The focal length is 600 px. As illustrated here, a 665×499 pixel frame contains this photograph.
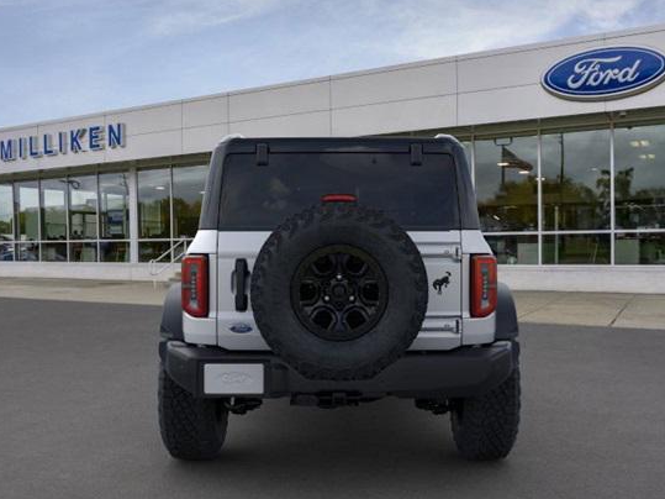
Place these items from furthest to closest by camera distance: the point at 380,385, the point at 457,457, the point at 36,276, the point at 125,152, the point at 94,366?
the point at 36,276 → the point at 125,152 → the point at 94,366 → the point at 457,457 → the point at 380,385

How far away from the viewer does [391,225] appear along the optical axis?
301 centimetres

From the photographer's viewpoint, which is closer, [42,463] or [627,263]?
[42,463]

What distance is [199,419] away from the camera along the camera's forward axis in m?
3.68

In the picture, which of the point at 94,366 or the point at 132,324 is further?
the point at 132,324

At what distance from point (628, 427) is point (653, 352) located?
10.2ft

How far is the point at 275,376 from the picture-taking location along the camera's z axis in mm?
3145

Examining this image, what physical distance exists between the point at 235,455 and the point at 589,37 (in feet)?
42.4

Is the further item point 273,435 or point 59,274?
point 59,274

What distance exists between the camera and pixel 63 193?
2379 cm

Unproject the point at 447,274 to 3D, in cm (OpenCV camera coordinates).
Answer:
(64, 14, 337)

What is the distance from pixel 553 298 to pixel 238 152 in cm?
1094

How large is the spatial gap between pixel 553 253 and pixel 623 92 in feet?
13.4

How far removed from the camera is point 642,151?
550 inches

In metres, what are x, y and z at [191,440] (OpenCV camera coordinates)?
(-0.86, 1.16, 3.71)

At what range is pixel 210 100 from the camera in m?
18.6

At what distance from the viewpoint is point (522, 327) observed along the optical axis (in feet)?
29.8

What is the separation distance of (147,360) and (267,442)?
3.42m

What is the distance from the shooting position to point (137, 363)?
6.98 meters

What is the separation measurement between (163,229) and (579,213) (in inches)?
534

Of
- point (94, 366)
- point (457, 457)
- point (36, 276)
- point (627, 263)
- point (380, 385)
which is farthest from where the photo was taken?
point (36, 276)

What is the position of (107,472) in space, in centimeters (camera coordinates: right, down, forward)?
(-138, 137, 376)

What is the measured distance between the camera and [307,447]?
13.6 ft
